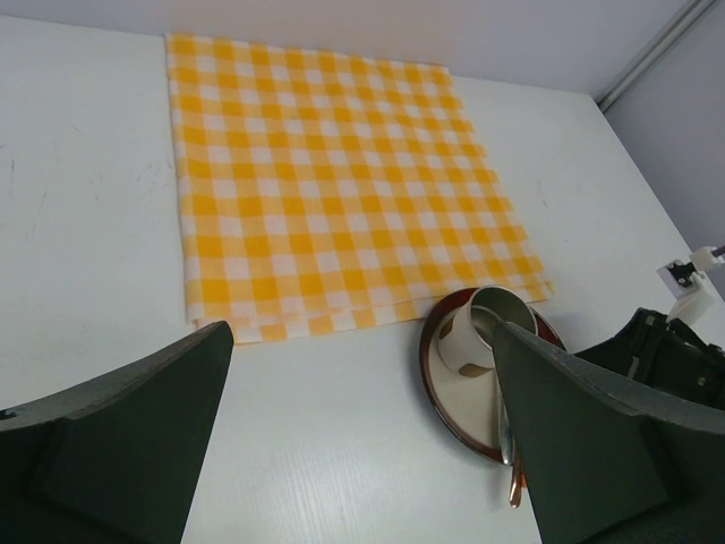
Find the depth of the spot at x=395, y=32. No need to be exact. Reply in plain English.
Roughly 66 cm.

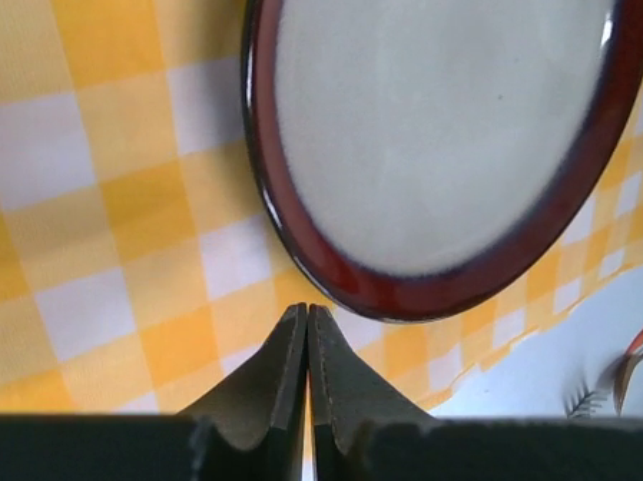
Find the depth of the spot at x=317, y=415. No need to be exact. Reply in plain English.
Roughly 8 cm.

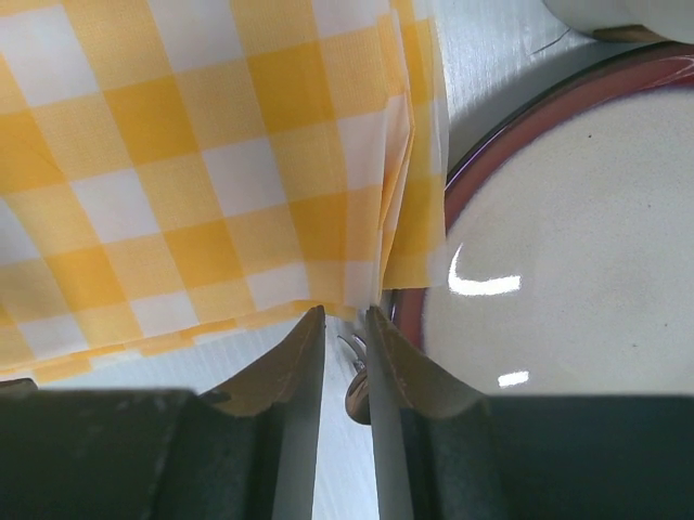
Find the depth of the spot at x=101, y=440. No need to be exact. Reply in plain English.
Roughly 3 cm.

